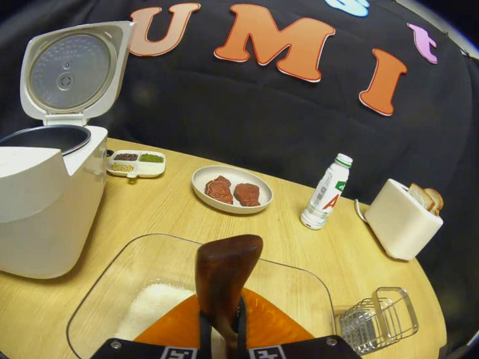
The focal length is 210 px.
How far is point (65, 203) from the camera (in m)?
0.175
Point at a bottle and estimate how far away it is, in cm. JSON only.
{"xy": [332, 183], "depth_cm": 40.0}
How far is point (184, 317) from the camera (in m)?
0.098
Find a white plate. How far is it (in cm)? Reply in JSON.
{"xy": [206, 173], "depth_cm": 56.0}
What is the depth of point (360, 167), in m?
0.654
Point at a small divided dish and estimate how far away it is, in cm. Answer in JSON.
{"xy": [138, 165], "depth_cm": 54.6}
